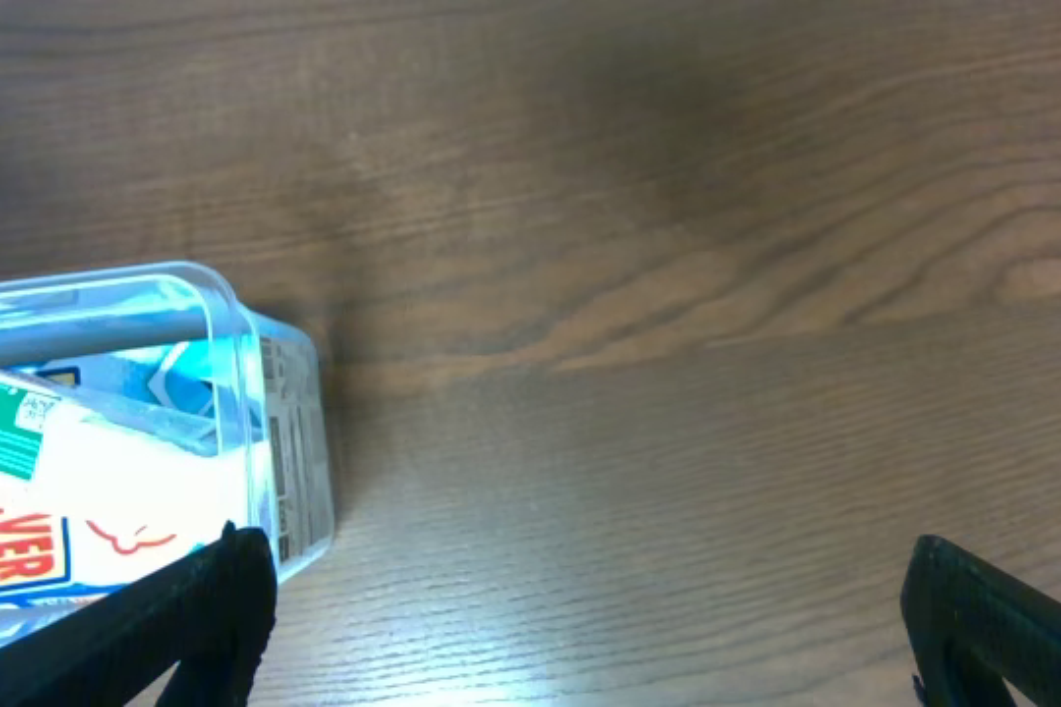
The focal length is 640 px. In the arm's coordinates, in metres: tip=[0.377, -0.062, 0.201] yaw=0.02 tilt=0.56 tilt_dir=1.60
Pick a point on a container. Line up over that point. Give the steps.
Container: pixel (142, 332)
Where the gripper would land: (591, 481)
Gap right in the image ≈ -0.194 m
Gap up in the image ≈ 0.065 m
Image right, in the arm's axes = (cos(yaw), sin(yaw)) = (cos(0.02), sin(0.02)) = (1.000, 0.020)
Image up, in the arm's axes = (-sin(yaw), cos(yaw)) = (-0.020, 1.000)
Move = gap right · image right + gap up · image up = -0.194 · (1.000, 0.020) + 0.065 · (-0.020, 1.000) = (-0.195, 0.061) m
Goal = tip + move = (0.377, -0.062) + (-0.195, 0.061) = (0.182, -0.001) m
Length of the move = √((-0.195)² + 0.061²) = 0.204 m
Already lined up (within 0.02 m)? 0.204 ≥ 0.02, so no
